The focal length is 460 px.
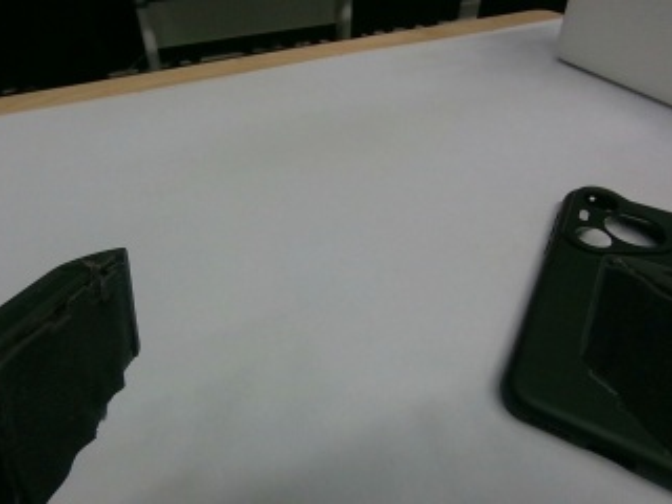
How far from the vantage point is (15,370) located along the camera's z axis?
5.5cm

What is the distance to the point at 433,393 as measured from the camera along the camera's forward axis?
0.18m

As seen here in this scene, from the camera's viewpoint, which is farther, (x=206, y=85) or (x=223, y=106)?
(x=206, y=85)

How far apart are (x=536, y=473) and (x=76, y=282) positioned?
15.8 centimetres

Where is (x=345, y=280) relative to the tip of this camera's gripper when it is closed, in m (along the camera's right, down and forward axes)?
(0.000, 0.006, 0.111)

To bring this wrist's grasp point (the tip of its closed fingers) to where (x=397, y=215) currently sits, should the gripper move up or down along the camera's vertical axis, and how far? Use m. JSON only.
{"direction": "up", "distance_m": 0.029}

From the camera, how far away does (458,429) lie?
169 mm

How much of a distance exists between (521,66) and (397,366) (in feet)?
1.25

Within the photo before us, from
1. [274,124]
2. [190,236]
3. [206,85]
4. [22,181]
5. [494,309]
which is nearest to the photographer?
[494,309]

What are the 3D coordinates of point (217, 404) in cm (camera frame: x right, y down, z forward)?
(-4.6, 5.8, 17.3)

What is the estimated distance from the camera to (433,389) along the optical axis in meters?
0.18

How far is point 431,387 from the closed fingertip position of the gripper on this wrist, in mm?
89

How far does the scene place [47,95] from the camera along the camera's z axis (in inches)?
16.73

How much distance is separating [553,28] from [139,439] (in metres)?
0.60

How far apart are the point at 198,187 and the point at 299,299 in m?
0.11

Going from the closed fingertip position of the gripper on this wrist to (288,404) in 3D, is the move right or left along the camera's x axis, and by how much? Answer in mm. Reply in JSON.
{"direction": "left", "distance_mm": 23}

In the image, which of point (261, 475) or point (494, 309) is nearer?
point (261, 475)

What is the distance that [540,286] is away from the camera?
212 millimetres

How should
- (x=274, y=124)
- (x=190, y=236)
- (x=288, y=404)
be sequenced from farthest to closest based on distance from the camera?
(x=274, y=124) > (x=190, y=236) > (x=288, y=404)

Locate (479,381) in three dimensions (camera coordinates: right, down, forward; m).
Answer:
(0.058, 0.052, 0.185)

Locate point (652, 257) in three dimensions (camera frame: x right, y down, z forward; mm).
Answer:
(156, 3, 230)

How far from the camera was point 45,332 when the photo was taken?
0.06m

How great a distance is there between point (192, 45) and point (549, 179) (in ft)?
5.51

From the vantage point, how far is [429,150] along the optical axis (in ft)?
1.06

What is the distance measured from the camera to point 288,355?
0.625ft

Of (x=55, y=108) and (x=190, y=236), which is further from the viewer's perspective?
(x=55, y=108)
